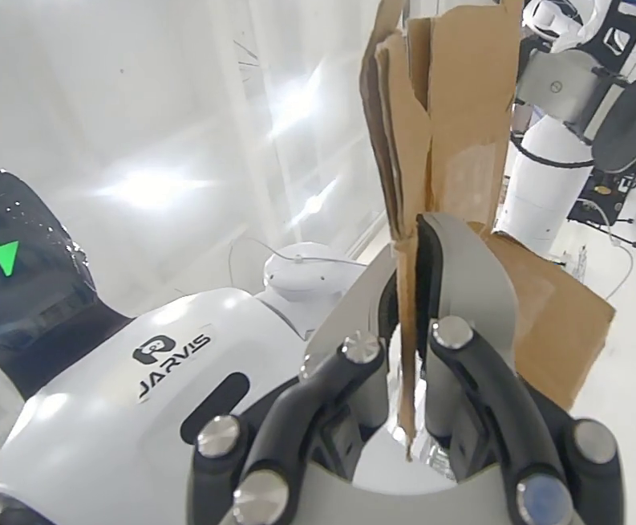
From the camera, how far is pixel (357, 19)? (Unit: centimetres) 479.9
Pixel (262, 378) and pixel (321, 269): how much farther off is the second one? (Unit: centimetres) 18.6
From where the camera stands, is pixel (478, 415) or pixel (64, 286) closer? pixel (478, 415)
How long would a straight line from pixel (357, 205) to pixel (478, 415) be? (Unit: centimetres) 587.3
